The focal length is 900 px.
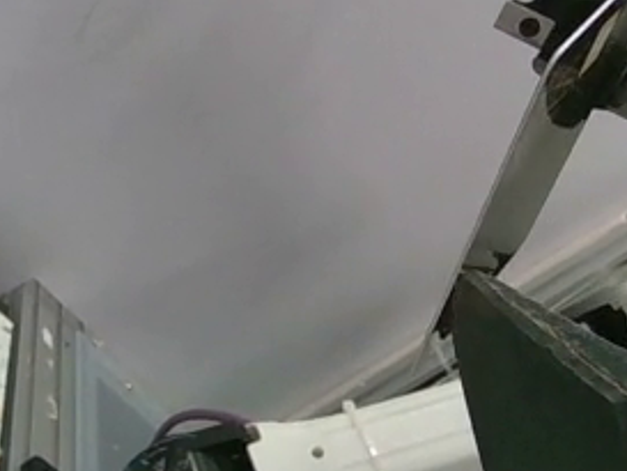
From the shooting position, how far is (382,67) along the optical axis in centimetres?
68.9

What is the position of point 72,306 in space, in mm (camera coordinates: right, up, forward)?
(-210, -62, 773)

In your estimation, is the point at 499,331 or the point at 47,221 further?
the point at 47,221

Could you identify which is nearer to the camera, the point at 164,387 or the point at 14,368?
the point at 14,368

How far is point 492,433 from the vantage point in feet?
0.44

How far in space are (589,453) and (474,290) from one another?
0.05 meters

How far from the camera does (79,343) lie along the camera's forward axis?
29.91 inches

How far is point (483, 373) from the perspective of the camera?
140 mm

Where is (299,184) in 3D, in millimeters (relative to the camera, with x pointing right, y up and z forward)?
(-12, 42, 741)

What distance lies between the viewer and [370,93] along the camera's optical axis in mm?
700

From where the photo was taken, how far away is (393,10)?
661 mm

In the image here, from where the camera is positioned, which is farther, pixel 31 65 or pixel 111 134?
pixel 111 134

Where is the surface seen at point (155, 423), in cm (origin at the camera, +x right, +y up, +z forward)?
(-14.4, -17.0, 81.6)

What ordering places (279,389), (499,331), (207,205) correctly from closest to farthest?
1. (499,331)
2. (207,205)
3. (279,389)

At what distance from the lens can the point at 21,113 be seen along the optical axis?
2.144 feet

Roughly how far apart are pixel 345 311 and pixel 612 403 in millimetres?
740

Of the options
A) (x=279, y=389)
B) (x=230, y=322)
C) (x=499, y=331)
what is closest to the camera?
(x=499, y=331)

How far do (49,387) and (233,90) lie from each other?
0.26 m

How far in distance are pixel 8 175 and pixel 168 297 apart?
0.18 meters

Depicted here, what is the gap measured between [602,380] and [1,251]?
2.235 feet

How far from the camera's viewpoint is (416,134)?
0.73 meters

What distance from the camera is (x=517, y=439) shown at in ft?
0.41
